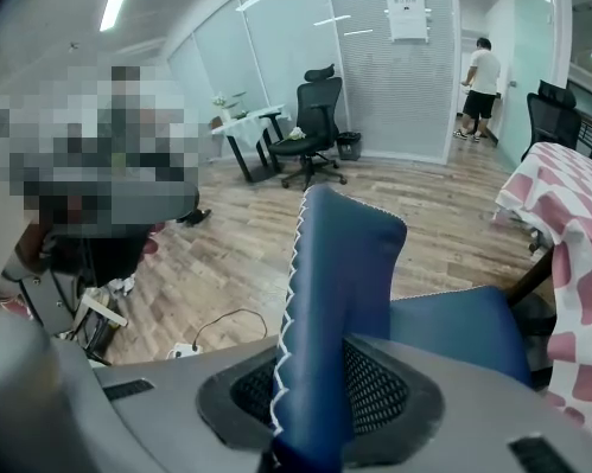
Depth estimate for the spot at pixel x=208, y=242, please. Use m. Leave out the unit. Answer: 1.640
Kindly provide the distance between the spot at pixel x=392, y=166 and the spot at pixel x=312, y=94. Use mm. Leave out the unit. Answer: 1109
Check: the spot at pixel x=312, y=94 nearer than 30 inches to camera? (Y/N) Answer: N
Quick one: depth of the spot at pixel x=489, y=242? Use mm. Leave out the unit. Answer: 767
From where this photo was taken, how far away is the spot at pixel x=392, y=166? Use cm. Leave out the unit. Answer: 167.8
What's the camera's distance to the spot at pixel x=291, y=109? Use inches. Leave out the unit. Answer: 79.8
